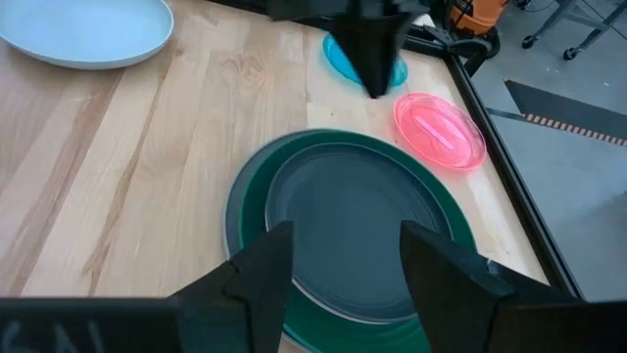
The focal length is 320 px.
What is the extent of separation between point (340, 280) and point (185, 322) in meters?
0.267

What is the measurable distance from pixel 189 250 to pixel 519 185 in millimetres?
444

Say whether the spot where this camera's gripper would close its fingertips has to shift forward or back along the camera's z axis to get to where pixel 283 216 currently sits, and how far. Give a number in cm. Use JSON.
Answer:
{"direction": "forward", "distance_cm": 19.1}

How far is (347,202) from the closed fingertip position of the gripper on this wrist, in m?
0.233

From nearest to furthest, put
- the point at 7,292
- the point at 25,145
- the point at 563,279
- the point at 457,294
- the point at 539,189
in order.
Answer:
the point at 457,294 < the point at 7,292 < the point at 25,145 < the point at 563,279 < the point at 539,189

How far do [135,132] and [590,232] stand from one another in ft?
7.943

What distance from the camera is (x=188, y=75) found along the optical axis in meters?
0.415

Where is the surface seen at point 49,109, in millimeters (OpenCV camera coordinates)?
(-278, -73, 328)

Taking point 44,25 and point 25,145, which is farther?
point 44,25

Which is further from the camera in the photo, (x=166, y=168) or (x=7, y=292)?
(x=166, y=168)

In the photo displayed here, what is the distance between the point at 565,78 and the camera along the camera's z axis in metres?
3.097

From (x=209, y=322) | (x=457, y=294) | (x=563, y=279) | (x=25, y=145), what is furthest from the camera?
(x=563, y=279)

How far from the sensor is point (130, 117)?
35.2 centimetres

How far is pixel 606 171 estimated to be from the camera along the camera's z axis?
2329 millimetres

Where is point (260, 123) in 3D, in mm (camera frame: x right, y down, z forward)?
(-70, -71, 402)

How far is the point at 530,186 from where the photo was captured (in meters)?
1.971

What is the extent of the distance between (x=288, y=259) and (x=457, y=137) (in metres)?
0.486

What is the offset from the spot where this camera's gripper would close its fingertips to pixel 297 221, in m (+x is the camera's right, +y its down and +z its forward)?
(-0.028, 0.022, 0.199)

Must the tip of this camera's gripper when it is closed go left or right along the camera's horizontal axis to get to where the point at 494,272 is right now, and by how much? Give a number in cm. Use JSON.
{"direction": "right", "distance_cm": 2.8}

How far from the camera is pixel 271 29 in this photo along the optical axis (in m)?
0.533

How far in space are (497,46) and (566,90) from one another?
75.8 centimetres

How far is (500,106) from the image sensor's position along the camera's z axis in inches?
96.38

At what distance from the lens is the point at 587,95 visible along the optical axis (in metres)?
3.018

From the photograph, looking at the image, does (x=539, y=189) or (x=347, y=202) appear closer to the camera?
(x=347, y=202)

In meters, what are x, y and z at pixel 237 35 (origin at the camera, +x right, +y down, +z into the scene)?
(-0.122, -0.225, 0.496)

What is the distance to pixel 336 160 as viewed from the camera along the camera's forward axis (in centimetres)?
36.4

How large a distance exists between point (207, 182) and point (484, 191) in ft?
1.228
